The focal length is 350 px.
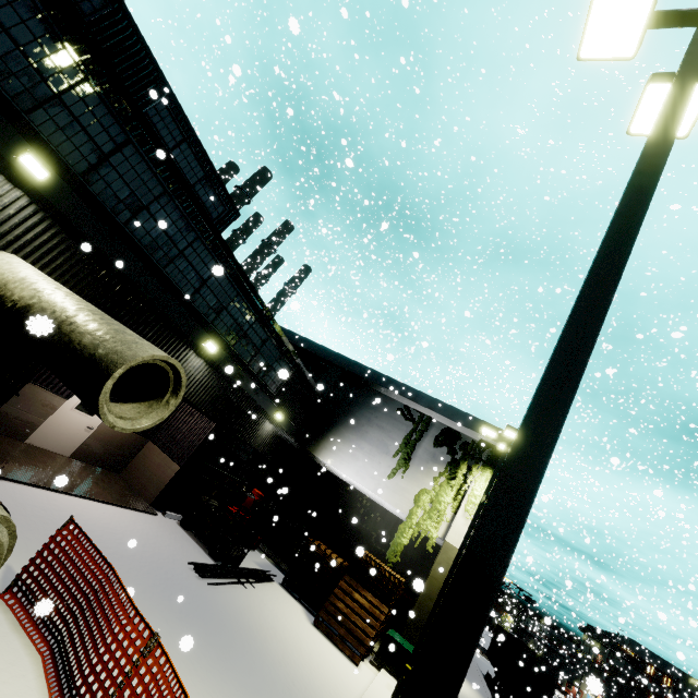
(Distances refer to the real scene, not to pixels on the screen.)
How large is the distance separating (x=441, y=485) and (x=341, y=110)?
51.7ft

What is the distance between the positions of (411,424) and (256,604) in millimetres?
11068

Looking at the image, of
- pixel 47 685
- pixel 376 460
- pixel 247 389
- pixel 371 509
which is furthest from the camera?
pixel 371 509

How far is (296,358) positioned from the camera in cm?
1576

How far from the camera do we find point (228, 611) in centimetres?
905

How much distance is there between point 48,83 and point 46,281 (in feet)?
13.0

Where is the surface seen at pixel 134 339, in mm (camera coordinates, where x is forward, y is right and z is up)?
(4516, -2773, 120)

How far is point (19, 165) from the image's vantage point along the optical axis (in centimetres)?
647

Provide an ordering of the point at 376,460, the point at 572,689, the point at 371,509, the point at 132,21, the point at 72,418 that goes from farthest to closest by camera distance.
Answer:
the point at 572,689 > the point at 371,509 > the point at 376,460 > the point at 72,418 > the point at 132,21

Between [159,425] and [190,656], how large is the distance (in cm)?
885

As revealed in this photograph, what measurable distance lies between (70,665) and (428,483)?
15131mm

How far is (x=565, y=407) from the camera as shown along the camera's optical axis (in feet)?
6.03

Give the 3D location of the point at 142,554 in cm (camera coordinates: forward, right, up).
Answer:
(878, -520, -517)

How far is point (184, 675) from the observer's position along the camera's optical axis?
5.94 metres

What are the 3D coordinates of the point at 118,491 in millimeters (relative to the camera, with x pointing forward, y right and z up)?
(11375, -7518, -4639)

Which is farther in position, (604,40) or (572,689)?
(572,689)

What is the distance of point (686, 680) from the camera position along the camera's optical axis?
6141 centimetres

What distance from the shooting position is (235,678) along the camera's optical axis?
673cm

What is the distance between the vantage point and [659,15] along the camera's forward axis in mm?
3980

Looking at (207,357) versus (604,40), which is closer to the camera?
(604,40)

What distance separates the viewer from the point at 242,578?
1148cm

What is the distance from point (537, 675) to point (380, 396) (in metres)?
17.8

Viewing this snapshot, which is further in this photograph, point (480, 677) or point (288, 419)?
point (480, 677)
